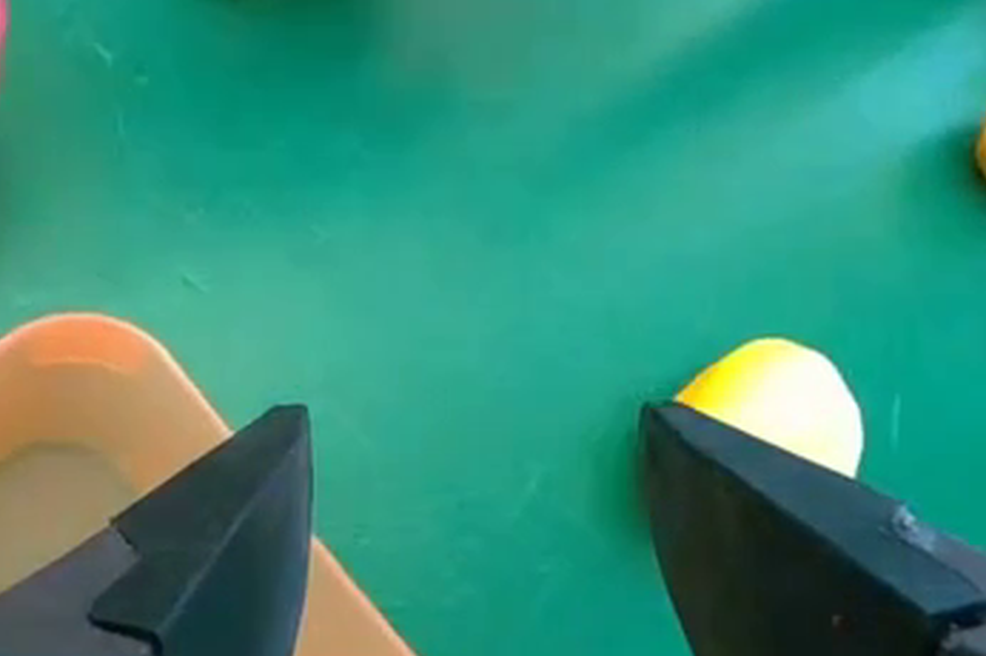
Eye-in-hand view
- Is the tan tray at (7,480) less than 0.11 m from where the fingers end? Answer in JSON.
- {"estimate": false}
